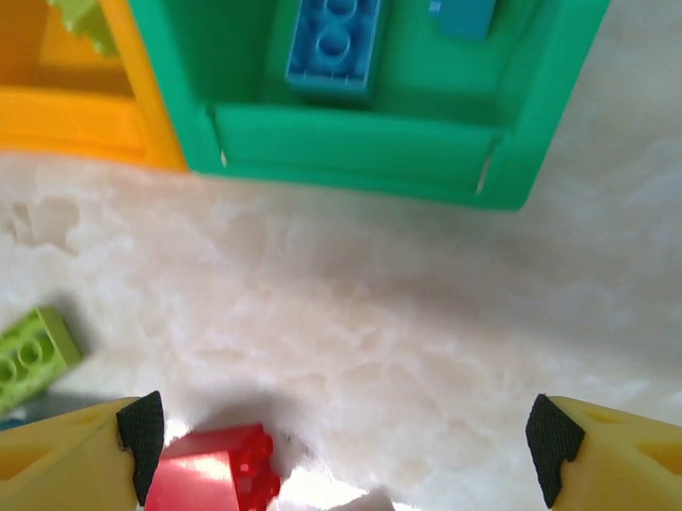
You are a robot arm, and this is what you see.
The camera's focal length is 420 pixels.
Prompt: If the stray lime brick at (32, 351) and the red brick at (213, 474) swapped places, which one would move rightward in the picture, the stray lime brick at (32, 351) or the red brick at (213, 474)?
Options: the stray lime brick | the red brick
Response: the stray lime brick

Prompt: If fog creeps into the image from the top edge, which of the stray lime brick at (32, 351) or the red brick at (213, 474) is swallowed first?
Options: the red brick | the stray lime brick
Response: the stray lime brick

Prompt: Would the stray lime brick at (32, 351) be cut away before the middle if you cropped the photo bit by bit from its right side?
Options: yes | no
Response: no

Prompt: Left or right: which direction should I push the red brick at (213, 474) to widen its gap from the photo's centre line?
Options: left | right
Response: left

